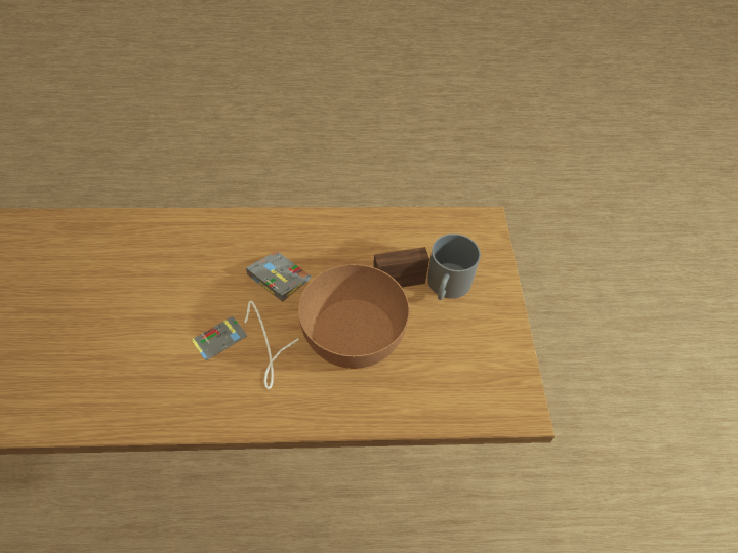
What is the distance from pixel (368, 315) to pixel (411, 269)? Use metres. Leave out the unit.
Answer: 0.119
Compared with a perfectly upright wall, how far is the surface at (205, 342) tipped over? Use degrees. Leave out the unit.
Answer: 90
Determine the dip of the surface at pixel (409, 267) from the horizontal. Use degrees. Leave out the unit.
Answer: 89
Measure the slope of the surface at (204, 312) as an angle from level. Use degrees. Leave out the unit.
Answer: 0
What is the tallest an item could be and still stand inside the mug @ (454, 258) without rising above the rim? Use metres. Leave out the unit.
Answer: 0.085
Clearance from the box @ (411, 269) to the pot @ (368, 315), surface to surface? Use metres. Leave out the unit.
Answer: 0.011
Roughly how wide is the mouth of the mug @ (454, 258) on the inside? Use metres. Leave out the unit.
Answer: 0.085
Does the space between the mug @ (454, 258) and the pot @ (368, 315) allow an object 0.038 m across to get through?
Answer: yes
